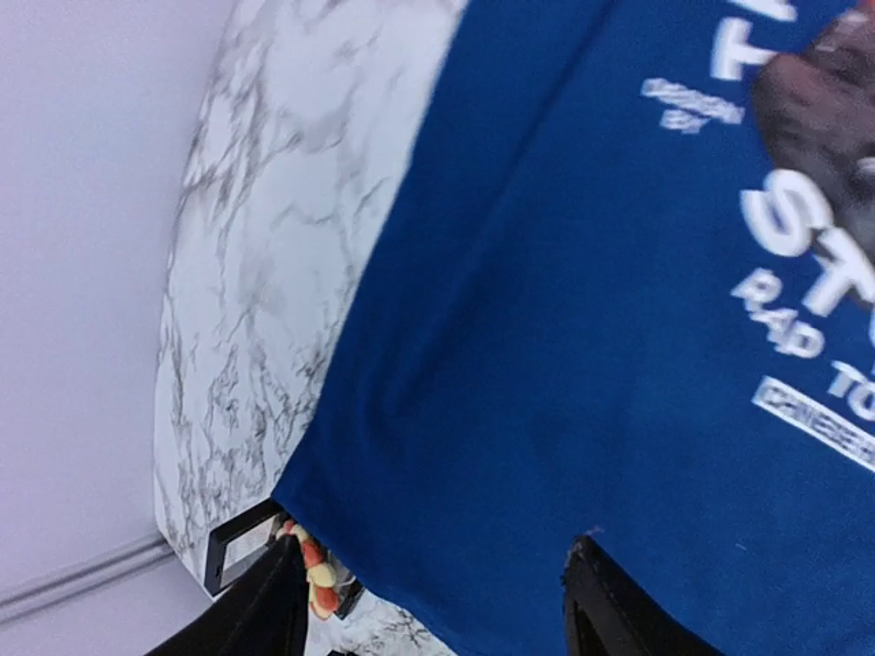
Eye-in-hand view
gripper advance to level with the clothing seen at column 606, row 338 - 92mm
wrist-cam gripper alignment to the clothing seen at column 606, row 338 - right 66mm, up 9mm
